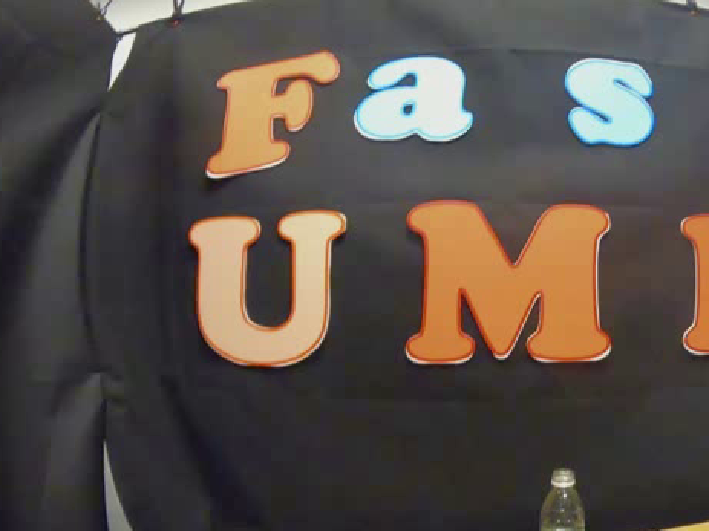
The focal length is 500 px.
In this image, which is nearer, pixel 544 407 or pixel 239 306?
pixel 544 407

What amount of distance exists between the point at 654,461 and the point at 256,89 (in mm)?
1125

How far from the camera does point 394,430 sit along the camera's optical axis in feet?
2.68

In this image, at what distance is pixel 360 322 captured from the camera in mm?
844

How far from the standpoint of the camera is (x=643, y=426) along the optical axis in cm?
70.9

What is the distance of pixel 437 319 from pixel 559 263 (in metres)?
0.23

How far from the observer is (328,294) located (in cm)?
85.8

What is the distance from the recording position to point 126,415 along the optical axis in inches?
34.82

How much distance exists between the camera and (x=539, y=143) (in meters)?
0.80

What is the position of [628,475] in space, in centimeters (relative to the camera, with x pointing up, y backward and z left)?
(-43.5, -70.6, -47.7)

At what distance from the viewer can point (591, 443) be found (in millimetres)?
730

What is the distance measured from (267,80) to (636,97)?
0.72m

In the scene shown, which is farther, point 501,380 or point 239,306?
point 239,306

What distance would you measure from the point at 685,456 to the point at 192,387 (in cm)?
96.7

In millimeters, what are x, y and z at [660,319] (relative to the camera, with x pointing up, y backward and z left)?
(-99, -717, -522)

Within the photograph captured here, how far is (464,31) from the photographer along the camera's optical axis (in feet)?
2.86

